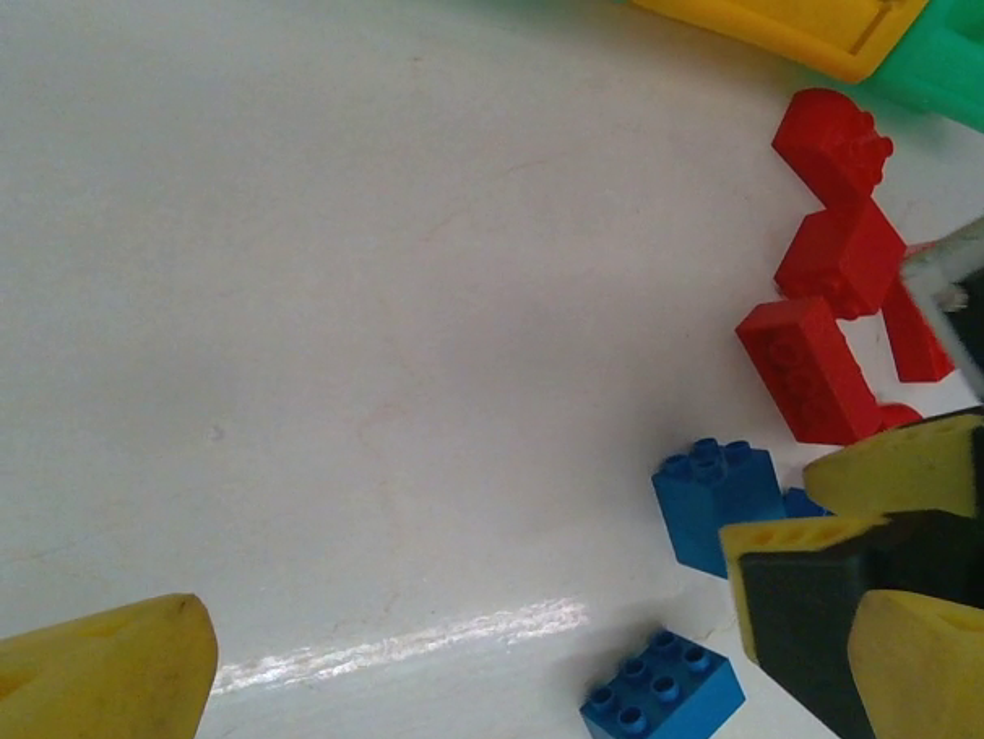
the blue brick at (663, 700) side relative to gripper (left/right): right
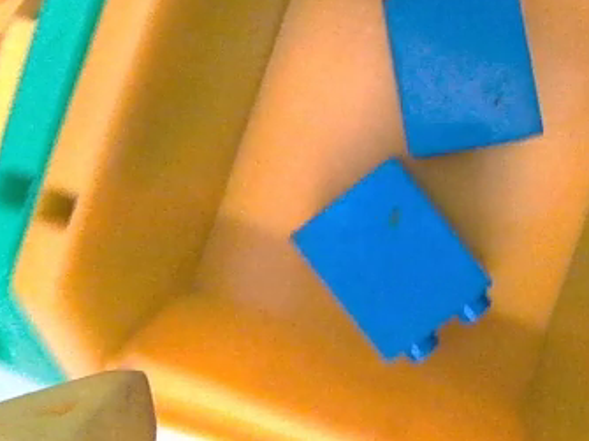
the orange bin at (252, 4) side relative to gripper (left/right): left
